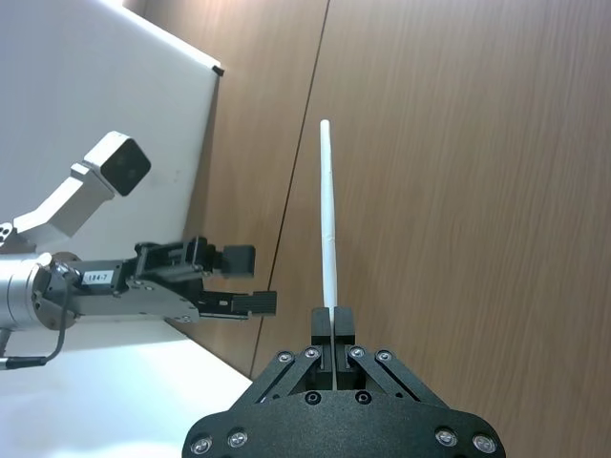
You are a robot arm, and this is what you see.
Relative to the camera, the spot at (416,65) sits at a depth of 23 inches.
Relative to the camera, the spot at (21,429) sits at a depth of 18 inches.
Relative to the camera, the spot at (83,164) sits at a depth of 12 inches.
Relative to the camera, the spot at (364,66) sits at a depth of 25 inches.
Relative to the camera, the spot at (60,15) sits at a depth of 26 inches.
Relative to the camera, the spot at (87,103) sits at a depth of 29 inches.
